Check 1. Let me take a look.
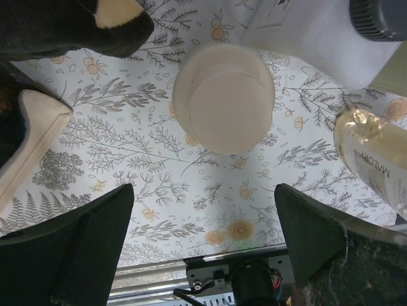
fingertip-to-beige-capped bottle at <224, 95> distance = 55 mm
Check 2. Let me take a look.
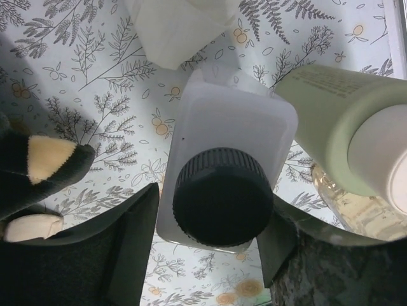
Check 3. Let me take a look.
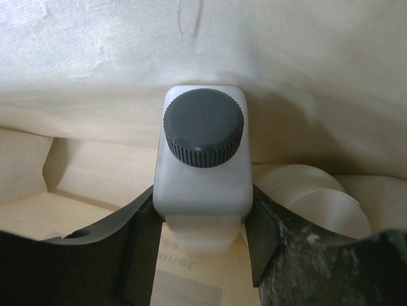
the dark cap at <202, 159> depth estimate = 96 mm
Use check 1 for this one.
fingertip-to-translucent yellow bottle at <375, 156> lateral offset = right by 162 mm
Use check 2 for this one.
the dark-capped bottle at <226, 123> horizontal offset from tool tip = right by 8 mm
